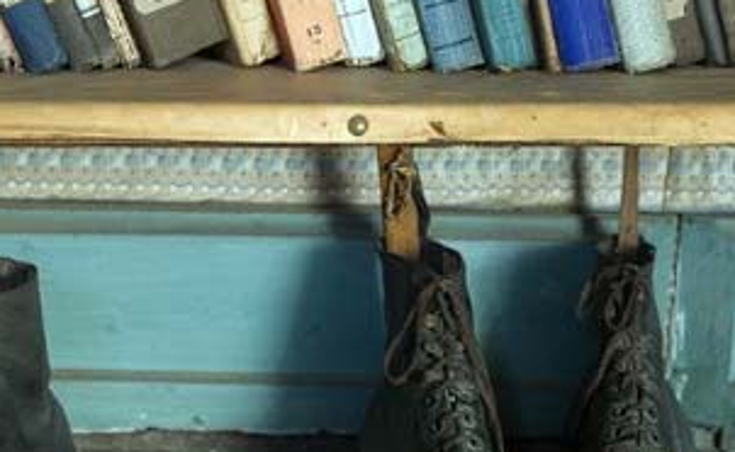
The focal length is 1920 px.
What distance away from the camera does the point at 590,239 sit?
1.69 metres

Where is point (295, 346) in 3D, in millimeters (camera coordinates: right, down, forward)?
(-64, 107, 1710)

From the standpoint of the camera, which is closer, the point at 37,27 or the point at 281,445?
the point at 37,27

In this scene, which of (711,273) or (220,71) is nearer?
(220,71)

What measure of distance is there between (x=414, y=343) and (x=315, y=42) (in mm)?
279

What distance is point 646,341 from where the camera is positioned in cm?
152

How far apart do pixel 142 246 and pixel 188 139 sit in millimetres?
474

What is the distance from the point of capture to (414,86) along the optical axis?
128 centimetres

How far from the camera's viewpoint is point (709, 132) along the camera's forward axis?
123 centimetres

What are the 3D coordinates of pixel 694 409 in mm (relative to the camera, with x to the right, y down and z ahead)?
(289, 163, 1719)

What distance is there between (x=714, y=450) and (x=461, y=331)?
370 millimetres

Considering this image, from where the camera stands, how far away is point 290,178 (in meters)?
1.68

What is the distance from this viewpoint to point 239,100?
3.99ft

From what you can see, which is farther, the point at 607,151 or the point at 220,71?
the point at 607,151

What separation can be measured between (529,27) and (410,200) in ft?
0.85

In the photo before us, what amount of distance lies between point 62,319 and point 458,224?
0.36 meters

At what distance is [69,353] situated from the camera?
1.71m

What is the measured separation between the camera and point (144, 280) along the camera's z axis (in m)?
1.68

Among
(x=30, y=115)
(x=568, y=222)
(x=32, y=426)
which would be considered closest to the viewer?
(x=30, y=115)

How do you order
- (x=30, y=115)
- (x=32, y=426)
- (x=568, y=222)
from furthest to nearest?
(x=568, y=222) > (x=32, y=426) > (x=30, y=115)

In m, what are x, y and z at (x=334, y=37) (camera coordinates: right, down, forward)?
(-0.02, -0.13, 1.32)

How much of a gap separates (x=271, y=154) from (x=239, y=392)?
22 cm

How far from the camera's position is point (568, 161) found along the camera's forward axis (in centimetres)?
168
